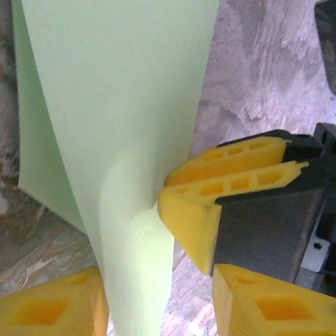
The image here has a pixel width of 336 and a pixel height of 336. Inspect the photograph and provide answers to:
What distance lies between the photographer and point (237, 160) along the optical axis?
0.146 metres

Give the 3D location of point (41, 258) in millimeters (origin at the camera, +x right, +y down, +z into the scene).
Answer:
(-44, 31, 100)

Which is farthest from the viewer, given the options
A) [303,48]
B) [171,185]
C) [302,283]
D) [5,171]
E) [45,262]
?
[303,48]

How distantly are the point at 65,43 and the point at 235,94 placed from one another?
0.133 metres

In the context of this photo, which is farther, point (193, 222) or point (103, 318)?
point (193, 222)

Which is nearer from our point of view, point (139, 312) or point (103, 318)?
point (103, 318)

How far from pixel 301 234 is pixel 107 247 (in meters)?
0.077

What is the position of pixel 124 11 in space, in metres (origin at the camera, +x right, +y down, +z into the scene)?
(-0.015, -0.053, 0.100)

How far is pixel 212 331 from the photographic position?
324mm

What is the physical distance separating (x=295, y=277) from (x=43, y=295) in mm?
95

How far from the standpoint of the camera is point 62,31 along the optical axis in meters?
0.084

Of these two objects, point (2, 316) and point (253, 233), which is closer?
point (2, 316)

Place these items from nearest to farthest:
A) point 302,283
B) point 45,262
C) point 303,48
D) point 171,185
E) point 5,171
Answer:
1. point 5,171
2. point 45,262
3. point 302,283
4. point 171,185
5. point 303,48

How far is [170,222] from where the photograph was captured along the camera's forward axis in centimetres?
13.8

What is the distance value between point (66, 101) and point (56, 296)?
5.6cm

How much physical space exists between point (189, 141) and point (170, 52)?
0.050 m

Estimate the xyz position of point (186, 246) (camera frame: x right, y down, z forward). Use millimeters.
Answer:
(8, 34, 130)

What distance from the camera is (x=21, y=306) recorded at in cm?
6.6

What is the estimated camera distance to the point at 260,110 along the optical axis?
9.65 inches

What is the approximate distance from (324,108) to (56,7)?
21.03 inches

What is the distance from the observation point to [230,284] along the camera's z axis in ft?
0.247

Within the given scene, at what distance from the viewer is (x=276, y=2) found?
0.209 meters

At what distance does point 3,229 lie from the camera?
85mm
